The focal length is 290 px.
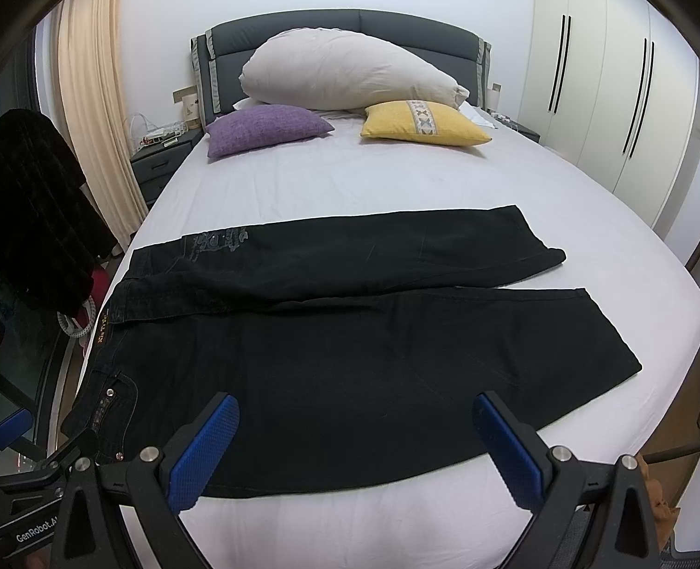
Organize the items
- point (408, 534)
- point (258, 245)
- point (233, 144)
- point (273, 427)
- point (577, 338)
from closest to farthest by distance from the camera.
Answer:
1. point (408, 534)
2. point (273, 427)
3. point (577, 338)
4. point (258, 245)
5. point (233, 144)

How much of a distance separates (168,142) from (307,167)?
4.816 feet

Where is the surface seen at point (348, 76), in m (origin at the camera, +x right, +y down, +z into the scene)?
(-0.011, -0.965, 1.068)

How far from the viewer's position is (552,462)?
0.058 m

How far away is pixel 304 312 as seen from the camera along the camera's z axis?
313 millimetres

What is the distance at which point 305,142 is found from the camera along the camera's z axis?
0.882m

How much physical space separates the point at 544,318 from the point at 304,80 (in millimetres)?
1340

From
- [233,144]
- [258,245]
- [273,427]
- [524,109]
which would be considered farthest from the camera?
[524,109]

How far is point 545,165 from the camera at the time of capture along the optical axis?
911 mm

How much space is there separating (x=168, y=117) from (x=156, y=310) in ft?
7.226

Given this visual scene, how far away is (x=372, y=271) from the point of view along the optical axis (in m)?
0.352

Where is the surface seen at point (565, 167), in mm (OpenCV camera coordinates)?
(998, -580, 978)

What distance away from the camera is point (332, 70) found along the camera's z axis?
1051 mm

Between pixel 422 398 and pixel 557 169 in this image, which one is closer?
pixel 422 398

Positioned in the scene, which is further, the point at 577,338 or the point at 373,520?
the point at 577,338

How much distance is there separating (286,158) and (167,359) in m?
0.666

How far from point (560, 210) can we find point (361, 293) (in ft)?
2.134

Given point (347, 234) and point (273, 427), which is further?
point (347, 234)

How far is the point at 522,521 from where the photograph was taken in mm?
150

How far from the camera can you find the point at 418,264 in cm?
36.9

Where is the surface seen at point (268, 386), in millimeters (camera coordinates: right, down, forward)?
(-77, 94, 248)

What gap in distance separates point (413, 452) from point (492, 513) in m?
0.097

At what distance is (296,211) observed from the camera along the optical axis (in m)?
0.527
